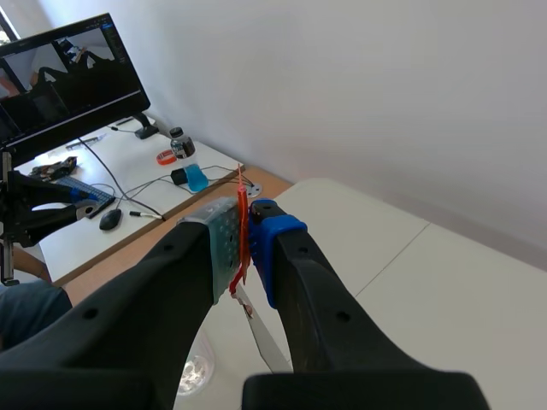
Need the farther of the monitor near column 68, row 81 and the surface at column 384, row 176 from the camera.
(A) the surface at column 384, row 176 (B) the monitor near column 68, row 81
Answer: B
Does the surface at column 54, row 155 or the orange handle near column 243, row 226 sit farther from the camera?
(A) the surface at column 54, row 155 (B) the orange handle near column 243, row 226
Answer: A
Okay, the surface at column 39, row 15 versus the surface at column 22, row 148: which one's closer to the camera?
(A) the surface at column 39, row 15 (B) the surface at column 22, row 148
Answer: B
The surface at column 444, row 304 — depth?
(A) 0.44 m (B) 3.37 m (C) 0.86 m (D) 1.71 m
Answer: A
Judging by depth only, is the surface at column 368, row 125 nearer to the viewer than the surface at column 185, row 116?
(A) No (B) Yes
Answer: B
